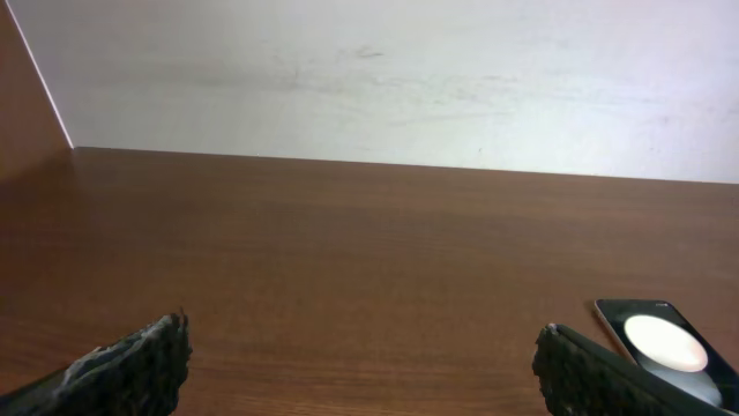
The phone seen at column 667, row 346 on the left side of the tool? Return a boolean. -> false
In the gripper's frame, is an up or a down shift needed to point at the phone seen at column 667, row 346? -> It's down in the gripper's frame.
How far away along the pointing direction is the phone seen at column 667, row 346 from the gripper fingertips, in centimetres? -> I'd say 15.2 cm.
